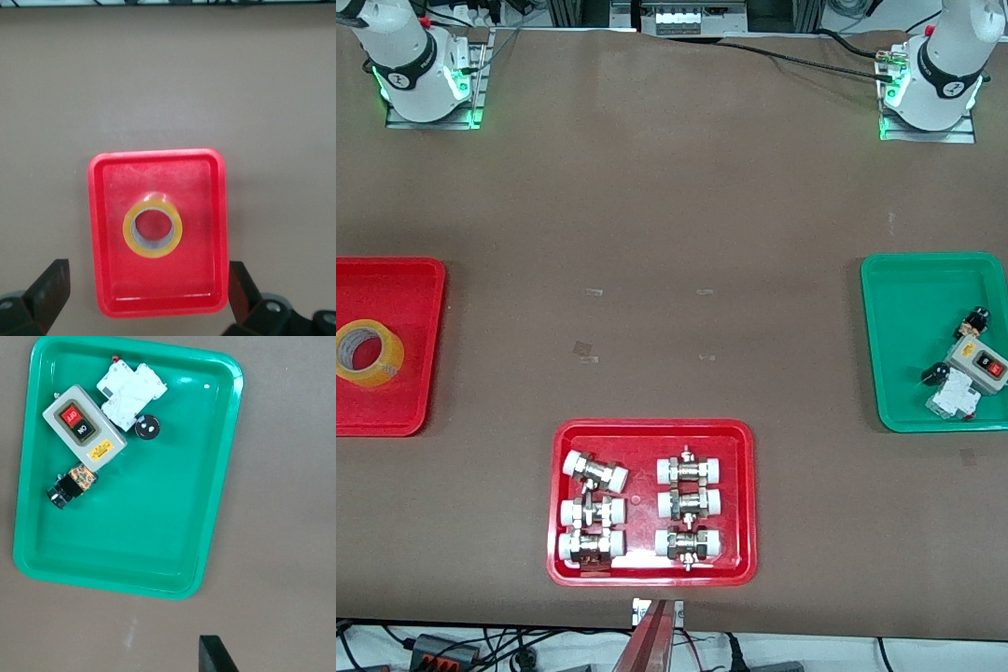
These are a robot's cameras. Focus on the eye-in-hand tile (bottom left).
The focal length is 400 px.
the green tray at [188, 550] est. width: 26.3 centimeters.
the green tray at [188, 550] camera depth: 55.5 centimeters.
